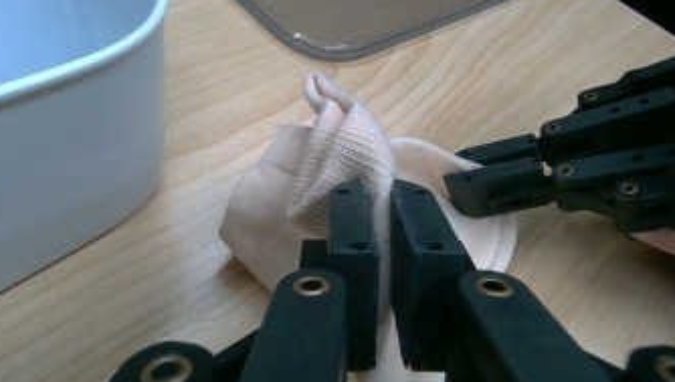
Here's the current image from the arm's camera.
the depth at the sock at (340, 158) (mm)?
110mm from the camera.
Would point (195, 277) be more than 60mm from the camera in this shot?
yes
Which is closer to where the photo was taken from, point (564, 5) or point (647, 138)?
Point (647, 138), by the look of it.
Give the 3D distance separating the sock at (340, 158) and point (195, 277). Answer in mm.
Best guess: 77mm.
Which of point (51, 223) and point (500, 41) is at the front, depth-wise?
Point (51, 223) is nearer the lens.
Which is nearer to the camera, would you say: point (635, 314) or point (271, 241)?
That would be point (271, 241).
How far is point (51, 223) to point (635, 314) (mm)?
Best guess: 233mm.
